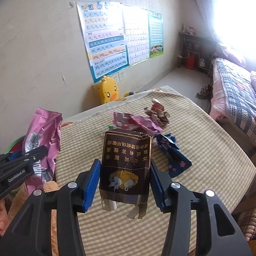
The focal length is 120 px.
> By what amount is the spot at (153, 116) deeper than the checked beige tablecloth @ (202, 157) in centimeters? Return JSON.
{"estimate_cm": 6.6}
> Depth estimate for the spot at (198, 73), please. I need it in centimeters. Return JSON.
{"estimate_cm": 184.3}
> Depth to the dark brown cigarette pack @ (125, 163), please. I need it in centimeters. Return JSON.
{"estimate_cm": 10.9}
> Estimate how far from the lens the dark blue wrapper @ (172, 155) is. I need it in centimeters. Return JSON.
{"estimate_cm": 25.9}
> So how much further back is the crumpled brown wrapper @ (158, 114) than the spot at (201, 169), then in centimeters? Return JSON.
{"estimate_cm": 9.8}
> How far is the spot at (168, 189) from where the picture was taken in centimeters? Return JSON.
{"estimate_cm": 7.2}
